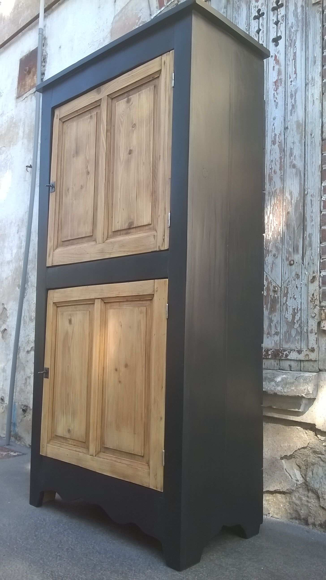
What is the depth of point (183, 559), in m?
1.64
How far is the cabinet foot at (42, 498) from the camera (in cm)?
220.5
